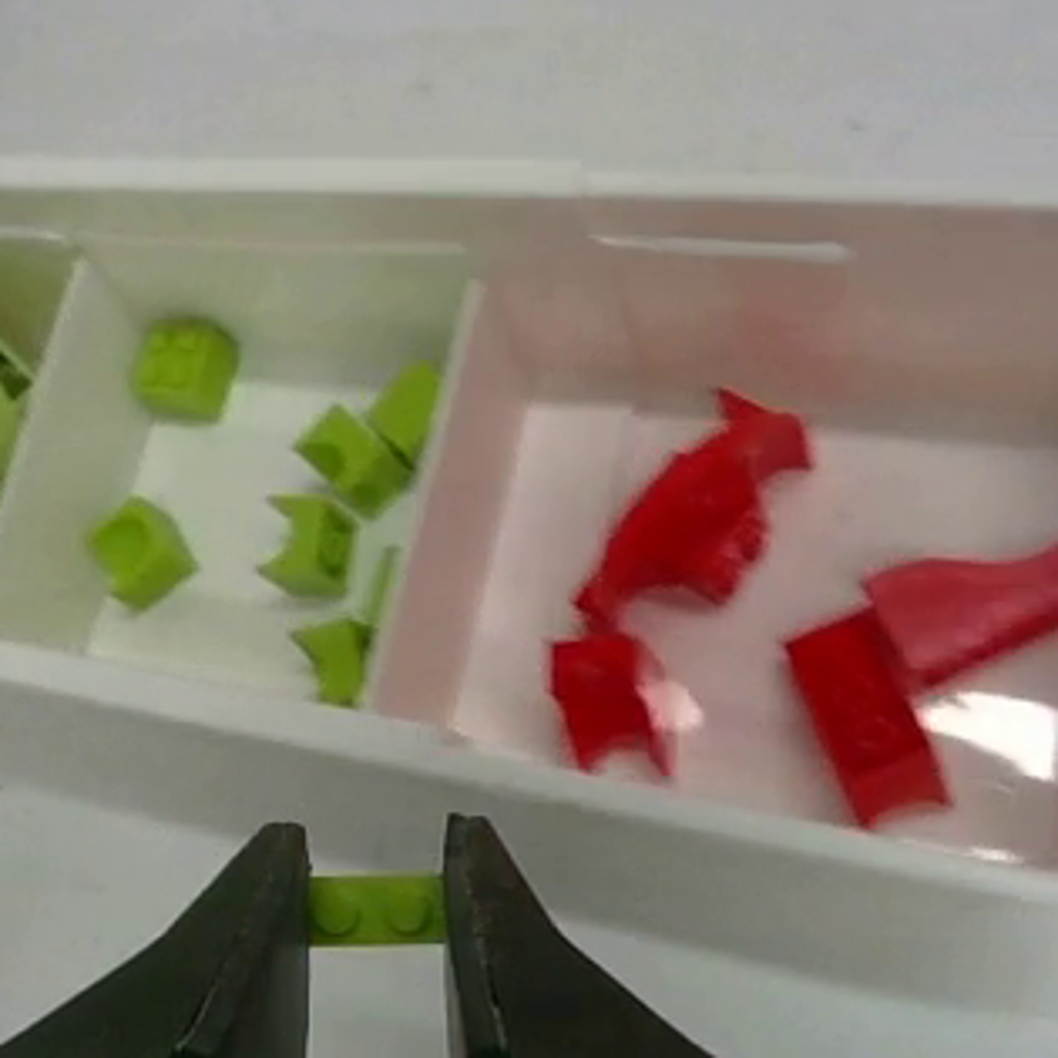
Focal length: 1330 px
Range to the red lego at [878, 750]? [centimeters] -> It's roughly 21.3 cm from the lens.
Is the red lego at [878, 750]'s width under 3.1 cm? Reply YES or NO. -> YES
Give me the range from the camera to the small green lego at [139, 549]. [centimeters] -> Its depth is about 27.6 cm.
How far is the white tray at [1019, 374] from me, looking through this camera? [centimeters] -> I'd estimate 22.8 cm.
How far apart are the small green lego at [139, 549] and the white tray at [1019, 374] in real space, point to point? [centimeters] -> Straight line: 17.1 cm.
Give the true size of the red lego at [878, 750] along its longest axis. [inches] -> around 1.3 in
